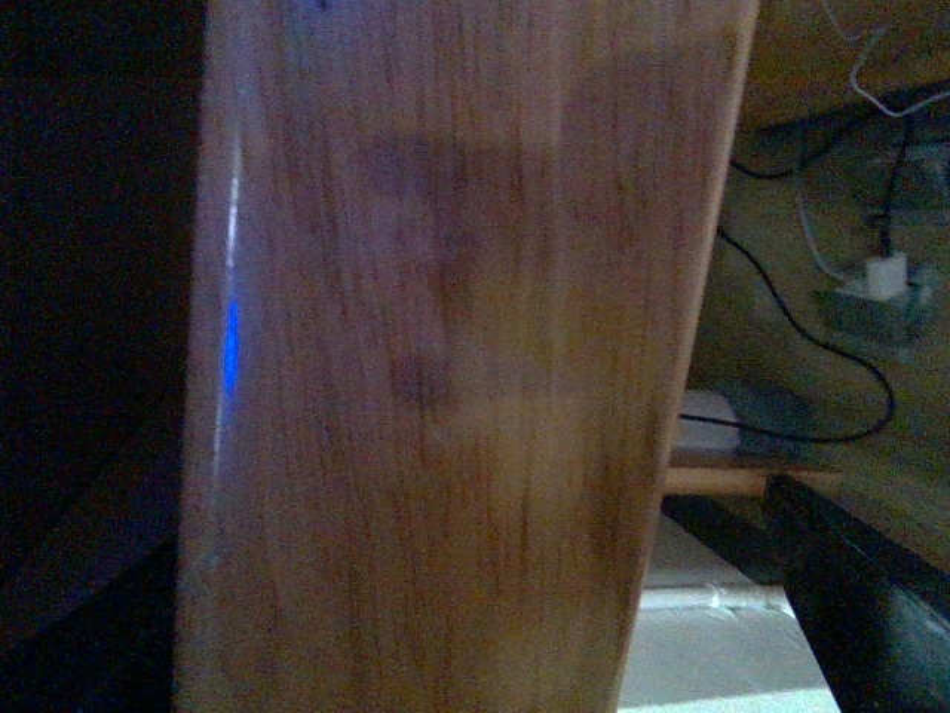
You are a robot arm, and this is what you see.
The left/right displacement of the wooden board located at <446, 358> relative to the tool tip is 1.2 cm left.
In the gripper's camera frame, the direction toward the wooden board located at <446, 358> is up.
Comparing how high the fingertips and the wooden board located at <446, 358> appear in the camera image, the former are lower.
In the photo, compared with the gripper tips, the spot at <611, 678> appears lower.
